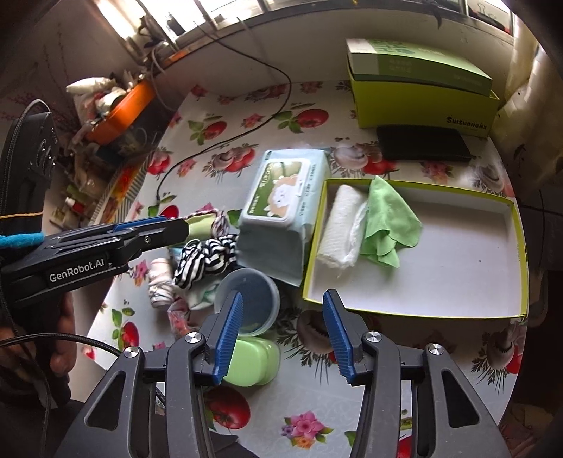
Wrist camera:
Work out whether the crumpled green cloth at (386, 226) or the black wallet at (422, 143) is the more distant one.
the black wallet
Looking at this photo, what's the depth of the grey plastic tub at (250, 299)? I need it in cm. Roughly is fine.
21 cm
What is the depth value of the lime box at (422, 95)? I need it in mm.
227 mm
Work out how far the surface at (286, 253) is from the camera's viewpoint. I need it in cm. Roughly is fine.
23 cm
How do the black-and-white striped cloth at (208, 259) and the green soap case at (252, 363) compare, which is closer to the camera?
the green soap case
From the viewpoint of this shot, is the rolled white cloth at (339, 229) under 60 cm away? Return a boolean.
true
